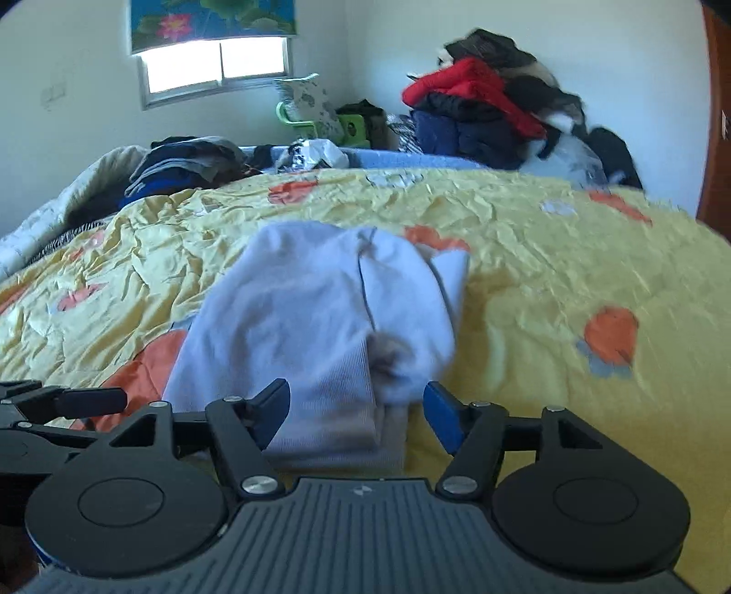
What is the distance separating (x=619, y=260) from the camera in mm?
303

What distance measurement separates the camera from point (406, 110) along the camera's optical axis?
2193 millimetres

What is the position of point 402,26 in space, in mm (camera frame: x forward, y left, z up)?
(1838, -307, 2014)

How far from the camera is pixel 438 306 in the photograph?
0.697 feet

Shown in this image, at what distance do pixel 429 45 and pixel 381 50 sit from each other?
0.449 m

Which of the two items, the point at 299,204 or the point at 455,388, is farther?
the point at 299,204

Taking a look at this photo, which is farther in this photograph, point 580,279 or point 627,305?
point 580,279

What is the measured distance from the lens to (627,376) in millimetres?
176

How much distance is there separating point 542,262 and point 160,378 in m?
0.353

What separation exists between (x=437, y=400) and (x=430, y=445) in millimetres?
67

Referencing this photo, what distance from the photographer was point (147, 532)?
3.7 cm

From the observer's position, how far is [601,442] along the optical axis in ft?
0.205

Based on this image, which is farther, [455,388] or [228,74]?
[228,74]

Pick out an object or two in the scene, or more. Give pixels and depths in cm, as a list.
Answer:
- pale blue garment (315, 315): 22.5 cm

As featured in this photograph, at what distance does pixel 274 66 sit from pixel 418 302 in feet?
8.335

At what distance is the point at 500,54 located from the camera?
116.9 centimetres

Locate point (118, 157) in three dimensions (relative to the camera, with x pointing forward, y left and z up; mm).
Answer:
(877, 837, 510)

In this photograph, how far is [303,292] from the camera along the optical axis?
0.796 feet
